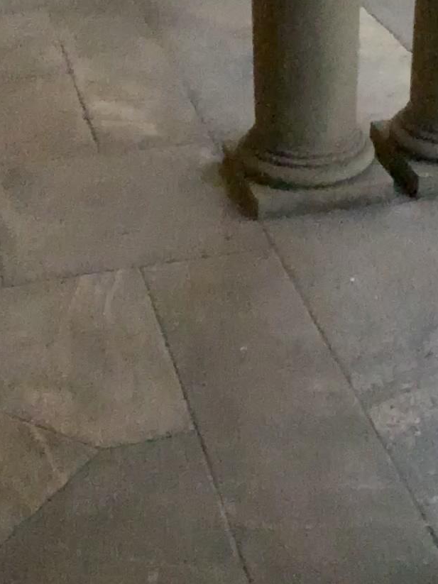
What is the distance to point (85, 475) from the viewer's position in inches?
126

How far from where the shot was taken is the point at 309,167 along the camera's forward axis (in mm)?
4436

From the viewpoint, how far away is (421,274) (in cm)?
406

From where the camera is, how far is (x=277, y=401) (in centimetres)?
345

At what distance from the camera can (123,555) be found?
2.94 metres

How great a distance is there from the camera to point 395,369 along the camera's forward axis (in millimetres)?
3571

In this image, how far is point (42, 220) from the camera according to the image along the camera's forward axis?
4.45 metres

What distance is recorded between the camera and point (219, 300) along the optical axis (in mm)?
3946

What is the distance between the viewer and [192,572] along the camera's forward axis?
9.47 ft
